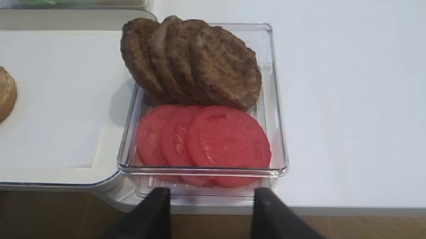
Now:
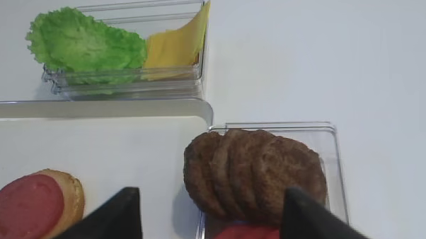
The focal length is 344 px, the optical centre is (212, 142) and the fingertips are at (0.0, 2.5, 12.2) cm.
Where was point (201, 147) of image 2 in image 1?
[141, 25]
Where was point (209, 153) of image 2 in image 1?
[148, 33]
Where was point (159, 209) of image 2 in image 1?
[96, 103]
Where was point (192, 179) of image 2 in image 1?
[128, 46]
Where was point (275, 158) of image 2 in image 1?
[213, 39]
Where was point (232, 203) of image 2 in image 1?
[169, 76]
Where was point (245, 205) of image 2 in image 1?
[182, 78]
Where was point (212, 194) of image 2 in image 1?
[149, 66]
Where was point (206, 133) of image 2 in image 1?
[147, 17]
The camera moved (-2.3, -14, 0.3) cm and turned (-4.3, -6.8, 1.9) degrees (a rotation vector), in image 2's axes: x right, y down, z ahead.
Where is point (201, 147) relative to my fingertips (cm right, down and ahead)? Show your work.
Match in image 1: (141, 25)
Lens distortion: small
Without the rotation = (141, 25) rotated by (4.3, 6.8, -1.9) degrees = (177, 0)
Parallax in y = 0 − 147 = -147 px
Pixels from centre = 0 − 142 = -142 px
Depth = (focal length × move down − pixels from centre × move ahead) / parallax = (344 × (-14) − (-142) × 0.3) / (-147) = (-4816 − (-42.6)) / (-147) = -4773.4 / (-147) = 32.5 cm
Right of the camera = (x − centre x) × depth / focal length = (201 − 212) × 32.5 / 344 = -1.0 cm
Down from the camera = (y − centre y) × depth / focal length = (147 − 142) × 32.5 / 344 = 0.5 cm
From the fingertips = (right, down, depth) − fingertips = (-1.0, 0.5, 32.5) − (0.0, 2.5, 12.2) = (-1.0, -2.0, 20.3) cm
Would the fingertips close on that exact spot? no
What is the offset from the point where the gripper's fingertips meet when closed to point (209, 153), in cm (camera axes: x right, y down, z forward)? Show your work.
Match in image 1: (148, 33)
Lens distortion: small
Without the rotation = (148, 33) rotated by (4.3, 6.8, -1.9) degrees = (184, 7)
Parallax in y = 7 − 153 = -146 px
Pixels from centre = 7 − 142 = -135 px
Depth = (focal length × move down − pixels from centre × move ahead) / parallax = (344 × (-14) − (-135) × 0.3) / (-146) = (-4816 − (-40.5)) / (-146) = -4775.5 / (-146) = 32.7 cm
Right of the camera = (x − centre x) × depth / focal length = (209 − 212) × 32.7 / 344 = -0.3 cm
Down from the camera = (y − centre y) × depth / focal length = (153 − 142) × 32.7 / 344 = 1.0 cm
From the fingertips = (right, down, depth) − fingertips = (-0.3, 1.0, 32.7) − (0.0, 2.5, 12.2) = (-0.3, -1.5, 20.5) cm
Would the fingertips close on that exact spot? no
